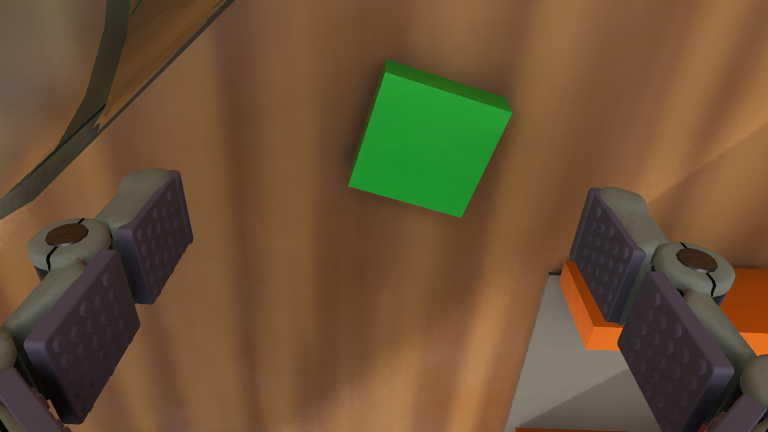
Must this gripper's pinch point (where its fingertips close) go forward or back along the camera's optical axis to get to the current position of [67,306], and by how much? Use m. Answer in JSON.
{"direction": "back", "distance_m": 0.050}

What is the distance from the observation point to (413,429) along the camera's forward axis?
290 mm

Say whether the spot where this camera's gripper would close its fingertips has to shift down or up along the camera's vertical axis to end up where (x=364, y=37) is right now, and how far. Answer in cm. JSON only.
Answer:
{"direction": "up", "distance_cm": 5.8}

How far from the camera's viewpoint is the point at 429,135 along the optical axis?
174 mm

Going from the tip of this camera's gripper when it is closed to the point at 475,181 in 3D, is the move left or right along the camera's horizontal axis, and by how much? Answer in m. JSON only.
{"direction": "right", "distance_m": 0.033}

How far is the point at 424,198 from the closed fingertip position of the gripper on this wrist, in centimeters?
5.1

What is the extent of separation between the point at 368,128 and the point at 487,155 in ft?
0.14

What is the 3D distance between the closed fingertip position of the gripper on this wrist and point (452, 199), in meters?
0.06

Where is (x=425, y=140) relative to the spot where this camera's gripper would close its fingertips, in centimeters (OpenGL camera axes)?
(1.4, 2.5, -3.5)

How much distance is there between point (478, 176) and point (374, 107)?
4.5cm

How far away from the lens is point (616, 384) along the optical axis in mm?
263

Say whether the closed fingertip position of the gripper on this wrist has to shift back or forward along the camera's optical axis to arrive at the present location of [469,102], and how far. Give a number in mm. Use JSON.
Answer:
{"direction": "forward", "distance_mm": 27}

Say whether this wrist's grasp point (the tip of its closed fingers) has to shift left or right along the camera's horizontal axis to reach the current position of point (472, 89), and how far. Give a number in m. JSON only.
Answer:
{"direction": "right", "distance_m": 0.030}

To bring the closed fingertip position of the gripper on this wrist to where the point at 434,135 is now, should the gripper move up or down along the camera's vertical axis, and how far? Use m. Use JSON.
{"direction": "up", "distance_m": 0.026}

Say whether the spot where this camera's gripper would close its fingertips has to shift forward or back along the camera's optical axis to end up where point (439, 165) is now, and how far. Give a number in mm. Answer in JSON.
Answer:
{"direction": "forward", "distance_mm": 40}

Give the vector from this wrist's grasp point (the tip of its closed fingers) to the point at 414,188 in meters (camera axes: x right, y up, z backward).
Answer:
(0.011, 0.009, -0.046)

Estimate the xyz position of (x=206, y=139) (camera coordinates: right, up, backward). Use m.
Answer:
(-0.066, 0.029, -0.192)

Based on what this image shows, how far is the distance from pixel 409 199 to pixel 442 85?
0.04 meters

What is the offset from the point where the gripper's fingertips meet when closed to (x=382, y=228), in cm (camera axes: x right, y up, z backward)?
(-0.1, -0.6, -7.3)

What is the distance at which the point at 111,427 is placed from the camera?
0.29m
